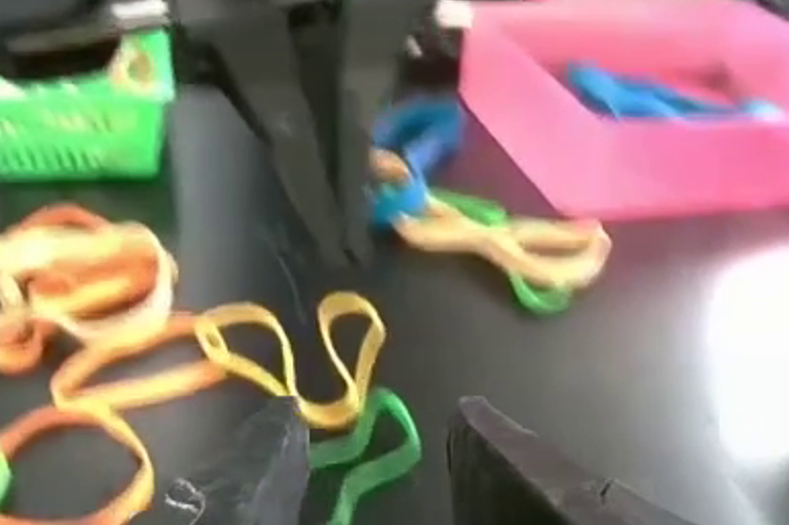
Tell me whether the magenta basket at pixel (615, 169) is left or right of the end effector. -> Right
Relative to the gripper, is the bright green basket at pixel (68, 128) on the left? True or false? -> True
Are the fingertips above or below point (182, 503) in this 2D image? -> Above
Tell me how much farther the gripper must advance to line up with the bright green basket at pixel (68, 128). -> 272 mm
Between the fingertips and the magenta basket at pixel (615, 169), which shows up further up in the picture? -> The magenta basket at pixel (615, 169)
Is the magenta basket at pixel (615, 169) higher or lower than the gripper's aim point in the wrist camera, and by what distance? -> Up 2 mm
